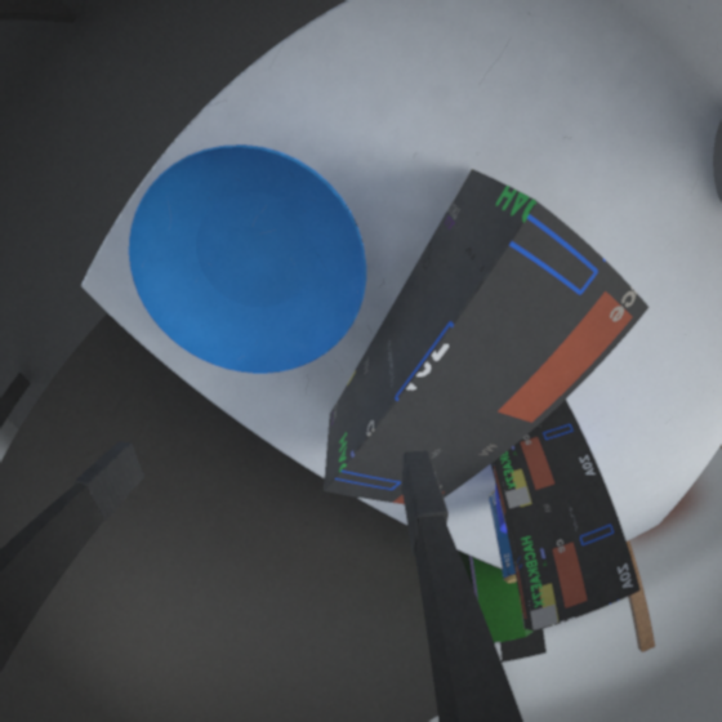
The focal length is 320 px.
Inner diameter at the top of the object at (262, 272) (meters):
0.124 m
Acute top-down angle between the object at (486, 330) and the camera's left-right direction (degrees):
66°
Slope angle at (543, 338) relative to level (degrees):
0°
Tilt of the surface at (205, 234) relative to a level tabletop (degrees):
0°
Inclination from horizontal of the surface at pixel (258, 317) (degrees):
28°
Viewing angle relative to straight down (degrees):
41°
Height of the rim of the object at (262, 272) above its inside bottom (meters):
0.031 m
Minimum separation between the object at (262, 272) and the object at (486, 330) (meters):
0.024 m
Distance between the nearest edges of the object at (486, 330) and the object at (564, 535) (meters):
0.004 m
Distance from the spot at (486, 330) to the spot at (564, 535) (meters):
0.128 m
